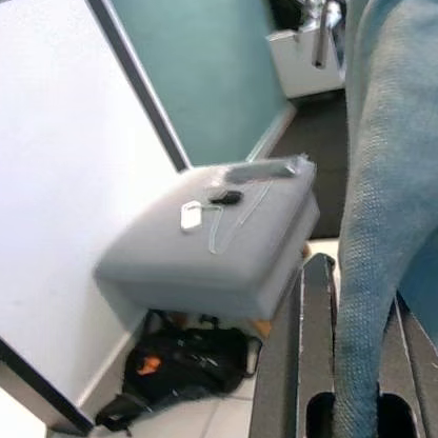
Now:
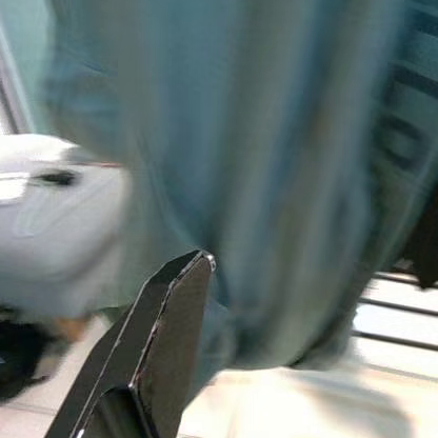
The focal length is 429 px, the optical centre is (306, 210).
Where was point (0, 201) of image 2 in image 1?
[189, 229]
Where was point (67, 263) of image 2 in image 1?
[253, 271]
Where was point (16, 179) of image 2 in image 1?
[196, 207]
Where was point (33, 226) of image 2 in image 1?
[218, 245]
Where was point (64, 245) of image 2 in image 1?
[247, 256]
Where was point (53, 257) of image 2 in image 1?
[240, 267]
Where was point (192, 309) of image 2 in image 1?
on the gripper
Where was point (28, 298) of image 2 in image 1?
[227, 306]
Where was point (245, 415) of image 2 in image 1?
out of view
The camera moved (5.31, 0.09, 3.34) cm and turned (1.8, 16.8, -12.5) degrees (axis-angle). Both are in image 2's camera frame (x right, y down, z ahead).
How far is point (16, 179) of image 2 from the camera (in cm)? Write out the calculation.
In image 1: (196, 207)
Lens distortion: small
Corrected for the turn = (196, 207) rotated by (-1.8, -16.8, 12.5) degrees = (50, 179)
Shift in x = 50 - 16 = 34 px
Pixels from centre = 50 - 306 = -256 px
Depth = (focal length * move right - pixels from centre * move ahead) / shift = (429 * 5.31 - (-256) * 3.34) / 34 = (2277.99 - (-855.04)) / 34 = 3133.03 / 34 = 92.1 cm
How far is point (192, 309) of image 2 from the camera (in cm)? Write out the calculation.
In image 1: it moves with the camera, so can't triangulate
Estimated depth ~ 9.2 cm
